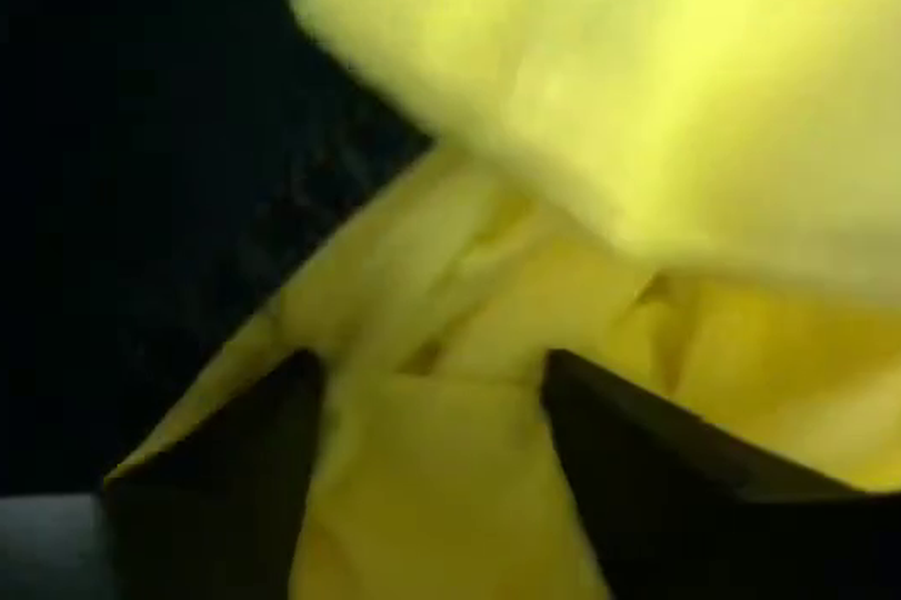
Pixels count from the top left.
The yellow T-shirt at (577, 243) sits 3.8 cm from the gripper's fingertips.
